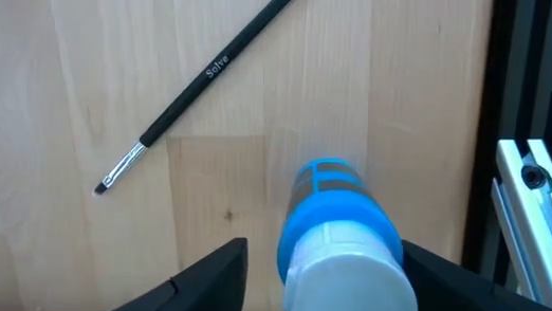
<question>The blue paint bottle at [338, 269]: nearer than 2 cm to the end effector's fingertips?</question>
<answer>no</answer>
